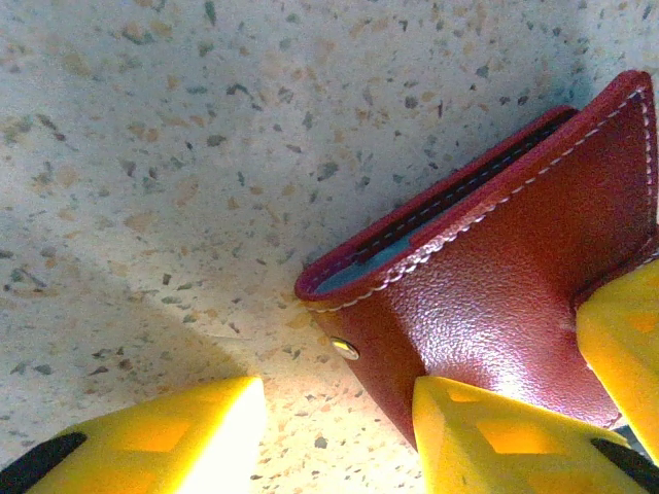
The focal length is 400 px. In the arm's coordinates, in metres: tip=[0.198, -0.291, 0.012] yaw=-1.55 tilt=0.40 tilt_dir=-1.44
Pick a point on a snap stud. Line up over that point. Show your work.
Snap stud: pixel (345, 349)
Spot straight below the gripper: (327, 379)
Error right in the picture ≈ -0.001 m
Error up in the picture ≈ 0.017 m
Picture right, in the arm's axes = (cos(yaw), sin(yaw)) = (cos(-1.55), sin(-1.55)) = (0.021, -1.000)
Picture up, in the arm's axes = (-sin(yaw), cos(yaw)) = (1.000, 0.021)
Move = error right * picture right + error up * picture up = -0.001 * (0.021, -1.000) + 0.017 * (1.000, 0.021) = (0.017, 0.001) m
New position = tip + move = (0.198, -0.291) + (0.017, 0.001) = (0.215, -0.290) m
Length of the move = sqrt(0.017^2 + 0.001^2) = 0.017 m
Lined up already (within 0.02 m)? 0.017 < 0.02, so yes
